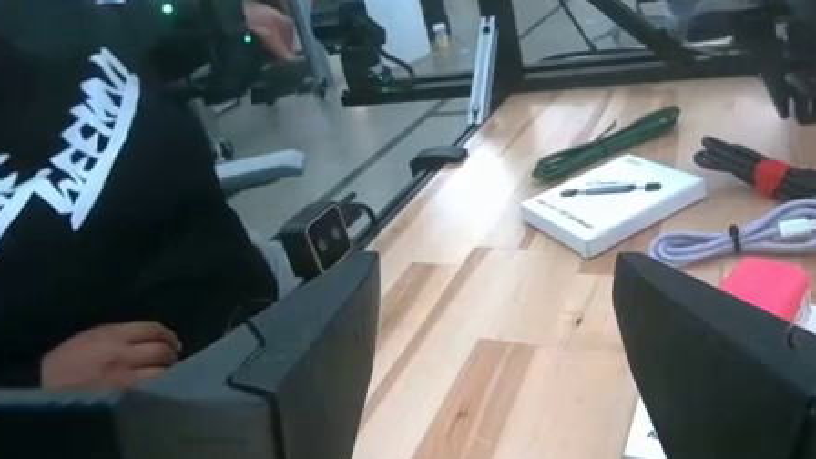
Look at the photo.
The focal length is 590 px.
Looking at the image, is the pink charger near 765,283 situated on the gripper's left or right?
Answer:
right
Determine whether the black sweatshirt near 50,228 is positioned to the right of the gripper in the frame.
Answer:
No.
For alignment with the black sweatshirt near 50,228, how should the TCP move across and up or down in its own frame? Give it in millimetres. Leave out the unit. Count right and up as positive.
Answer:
(-285, -126)
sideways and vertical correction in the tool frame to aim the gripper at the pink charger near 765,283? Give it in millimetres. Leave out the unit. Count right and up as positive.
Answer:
(142, -91)
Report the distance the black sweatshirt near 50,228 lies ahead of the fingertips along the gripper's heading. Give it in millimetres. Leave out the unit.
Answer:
273
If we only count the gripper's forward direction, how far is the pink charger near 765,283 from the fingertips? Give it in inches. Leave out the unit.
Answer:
5.7
